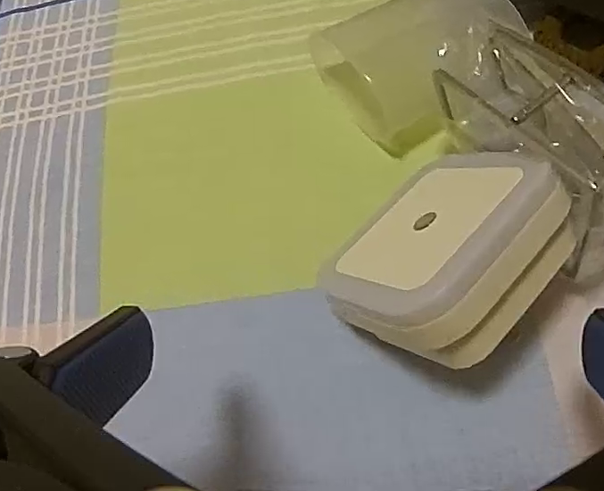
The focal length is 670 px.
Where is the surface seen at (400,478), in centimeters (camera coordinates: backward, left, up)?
(-19.3, -2.8, -7.2)

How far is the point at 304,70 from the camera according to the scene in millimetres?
267

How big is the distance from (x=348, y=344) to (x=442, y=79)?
8.9 cm

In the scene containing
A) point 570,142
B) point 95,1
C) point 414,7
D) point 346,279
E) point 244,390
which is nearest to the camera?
point 570,142

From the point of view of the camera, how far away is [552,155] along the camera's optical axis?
16.6 cm

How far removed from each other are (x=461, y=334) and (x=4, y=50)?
259 millimetres

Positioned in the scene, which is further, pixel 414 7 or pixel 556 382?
pixel 414 7

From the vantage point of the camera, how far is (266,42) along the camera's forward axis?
0.277 m

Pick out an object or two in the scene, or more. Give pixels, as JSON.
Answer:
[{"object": "clear plastic case", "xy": [557, 130]}]

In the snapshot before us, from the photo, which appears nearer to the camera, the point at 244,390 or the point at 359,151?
the point at 244,390

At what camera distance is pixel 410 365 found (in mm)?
207

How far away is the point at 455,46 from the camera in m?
0.197

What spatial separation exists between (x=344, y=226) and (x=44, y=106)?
0.147 meters

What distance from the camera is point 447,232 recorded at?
171mm

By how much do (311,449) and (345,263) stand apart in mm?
59

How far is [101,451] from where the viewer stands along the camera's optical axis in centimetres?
7.5

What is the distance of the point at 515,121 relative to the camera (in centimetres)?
17.5

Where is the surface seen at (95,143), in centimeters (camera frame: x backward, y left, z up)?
(-26.4, 8.6, 4.0)
